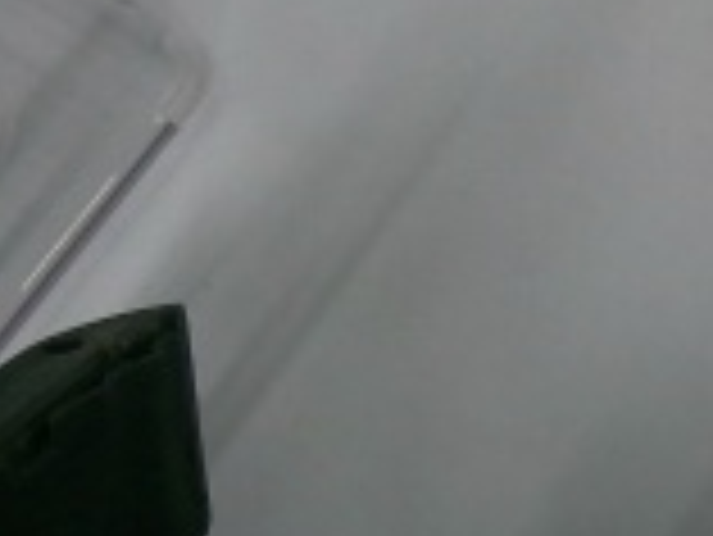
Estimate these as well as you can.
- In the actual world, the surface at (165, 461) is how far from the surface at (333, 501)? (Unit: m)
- Around 0.078 m
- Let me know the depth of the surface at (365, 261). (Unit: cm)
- Around 17.0 cm
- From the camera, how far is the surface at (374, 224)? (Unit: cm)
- Around 17.2 cm
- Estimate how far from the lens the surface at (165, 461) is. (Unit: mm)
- Around 86 mm
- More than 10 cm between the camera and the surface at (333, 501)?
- Yes
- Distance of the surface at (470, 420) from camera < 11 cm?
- No
